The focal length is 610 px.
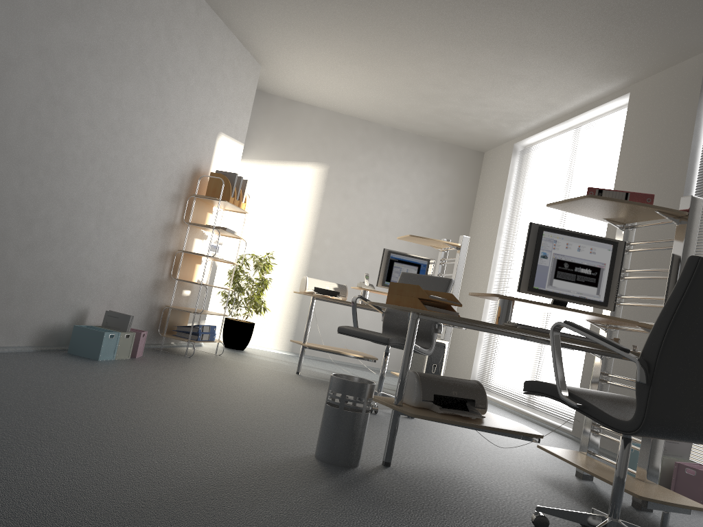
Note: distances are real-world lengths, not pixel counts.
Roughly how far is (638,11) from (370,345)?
15.2 ft

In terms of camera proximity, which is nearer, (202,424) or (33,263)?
(202,424)

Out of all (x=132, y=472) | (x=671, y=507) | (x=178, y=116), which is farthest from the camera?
(x=178, y=116)

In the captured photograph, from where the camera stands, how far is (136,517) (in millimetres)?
1667

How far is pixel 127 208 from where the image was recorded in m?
4.65

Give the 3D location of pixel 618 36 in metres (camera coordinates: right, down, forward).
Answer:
(1.94, -1.65, 4.41)

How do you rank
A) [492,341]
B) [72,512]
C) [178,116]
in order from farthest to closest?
1. [492,341]
2. [178,116]
3. [72,512]

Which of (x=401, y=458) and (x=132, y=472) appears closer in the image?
(x=132, y=472)

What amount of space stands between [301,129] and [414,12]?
2.89m

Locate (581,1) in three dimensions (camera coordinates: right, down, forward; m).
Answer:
(1.54, -1.75, 4.08)

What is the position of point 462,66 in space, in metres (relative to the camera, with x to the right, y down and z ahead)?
(0.99, -1.76, 5.45)

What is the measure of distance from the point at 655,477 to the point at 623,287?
3.42 ft

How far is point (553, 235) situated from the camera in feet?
10.5

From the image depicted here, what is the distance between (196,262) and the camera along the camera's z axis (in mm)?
5685

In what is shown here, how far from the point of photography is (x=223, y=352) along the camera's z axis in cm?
605

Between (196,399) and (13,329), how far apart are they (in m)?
1.31

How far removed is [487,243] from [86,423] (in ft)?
18.1

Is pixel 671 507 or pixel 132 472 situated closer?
pixel 132 472

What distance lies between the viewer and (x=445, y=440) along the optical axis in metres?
3.71

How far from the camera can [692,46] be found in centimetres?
435

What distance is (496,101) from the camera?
20.0ft

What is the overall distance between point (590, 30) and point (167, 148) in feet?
11.1

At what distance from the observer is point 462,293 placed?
7.61 meters
